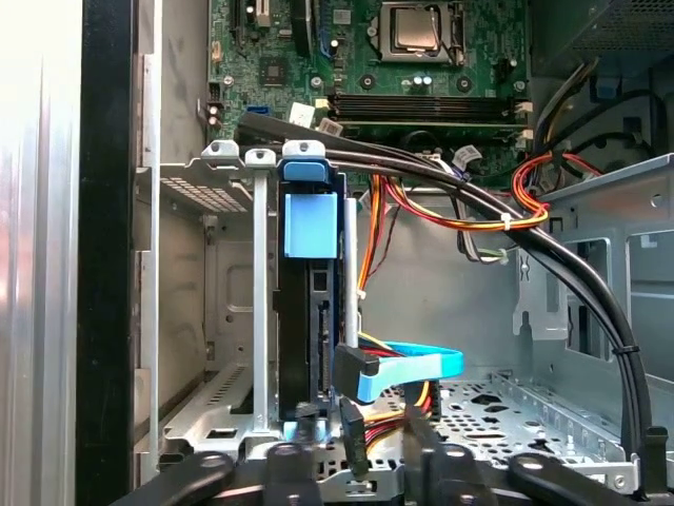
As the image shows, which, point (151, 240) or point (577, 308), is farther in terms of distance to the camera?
point (577, 308)

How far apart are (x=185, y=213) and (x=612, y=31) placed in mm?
302

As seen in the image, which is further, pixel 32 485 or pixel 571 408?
pixel 32 485

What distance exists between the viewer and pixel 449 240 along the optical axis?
33.3cm

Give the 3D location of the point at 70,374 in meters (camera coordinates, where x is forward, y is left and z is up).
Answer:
(0.316, 0.205, -0.089)

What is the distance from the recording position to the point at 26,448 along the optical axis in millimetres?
313

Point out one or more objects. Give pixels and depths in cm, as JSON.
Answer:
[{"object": "drive cage", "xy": [226, 317], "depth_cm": 32.0}, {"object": "disk", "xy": [300, 317], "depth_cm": 17.2}]

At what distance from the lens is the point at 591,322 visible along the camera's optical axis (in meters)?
0.313

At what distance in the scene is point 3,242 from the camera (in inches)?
12.50

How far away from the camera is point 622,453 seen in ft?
0.580

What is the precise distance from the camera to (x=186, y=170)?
176mm

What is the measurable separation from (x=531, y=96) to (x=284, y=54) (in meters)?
0.197

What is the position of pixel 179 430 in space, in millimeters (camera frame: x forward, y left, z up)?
(170, 65, -71)

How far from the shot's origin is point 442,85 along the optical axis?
317 millimetres

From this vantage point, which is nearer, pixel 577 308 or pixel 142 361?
pixel 142 361

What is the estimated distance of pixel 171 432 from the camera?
0.167 m

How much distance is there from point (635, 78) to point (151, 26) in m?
0.360

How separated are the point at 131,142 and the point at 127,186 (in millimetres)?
16
